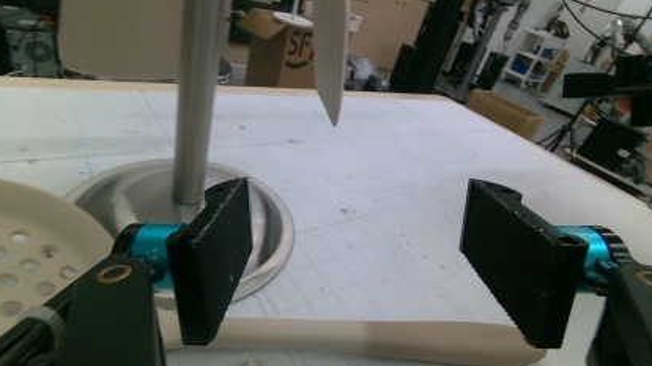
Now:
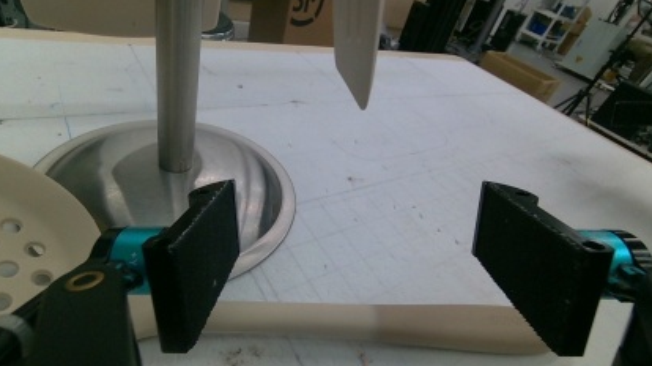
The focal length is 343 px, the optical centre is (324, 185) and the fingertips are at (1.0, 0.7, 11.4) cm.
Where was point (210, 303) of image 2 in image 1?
[227, 297]
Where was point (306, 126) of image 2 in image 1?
[302, 164]
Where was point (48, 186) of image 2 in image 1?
[74, 213]
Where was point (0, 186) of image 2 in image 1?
[41, 217]
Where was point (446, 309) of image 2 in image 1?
[431, 326]
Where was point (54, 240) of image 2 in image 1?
[82, 262]
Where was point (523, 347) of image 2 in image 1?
[506, 361]
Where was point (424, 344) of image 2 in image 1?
[412, 358]
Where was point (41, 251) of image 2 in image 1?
[71, 274]
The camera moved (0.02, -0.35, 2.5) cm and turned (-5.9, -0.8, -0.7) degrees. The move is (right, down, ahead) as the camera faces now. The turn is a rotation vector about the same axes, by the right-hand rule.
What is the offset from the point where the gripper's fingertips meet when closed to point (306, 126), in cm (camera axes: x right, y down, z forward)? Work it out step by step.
Match in image 1: (302, 164)
Lens distortion: small
With the camera's turn undone = (302, 164) rotated by (5.9, 0.8, 0.7) degrees = (307, 128)
Shift in y = 128 − 126 = 2 px, too small to triangulate
Estimated depth ≈ 30.8 cm
Right of the camera = (x − centre x) × depth / focal length = (306 − 324) × 30.8 / 343 = -1.6 cm
Down from the camera = (y − centre y) × depth / focal length = (126 − 185) × 30.8 / 343 = -5.3 cm
From the fingertips = (right, down, depth) − fingertips = (-1.6, -5.3, 30.8) − (1.0, 0.7, 11.4) = (-2.6, -6.0, 19.4) cm
Is that point where the fingertips would close? no
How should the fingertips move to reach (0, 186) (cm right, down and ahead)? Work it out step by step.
Match in image 1: (41, 217)
Lens distortion: small
With the camera's turn undone = (41, 217) rotated by (5.9, 0.8, 0.7) degrees = (50, 178)
Shift in x = 50 − 0 = 50 px
Pixels from centre = 50 − 324 = -274 px
Depth = (focal length × move right − pixels from centre × move ahead) / shift = (343 × 0.02 − (-274) × 2.5) / 50 = (6.86 − (-685)) / 50 = 691.86 / 50 = 13.8 cm
Right of the camera ≈ -13.2 cm
Down from the camera ≈ 0.0 cm
From the fingertips = (right, down, depth) − fingertips = (-13.2, 0.0, 13.8) − (1.0, 0.7, 11.4) = (-14.2, -0.7, 2.4) cm
Is that point where the fingertips would close? no
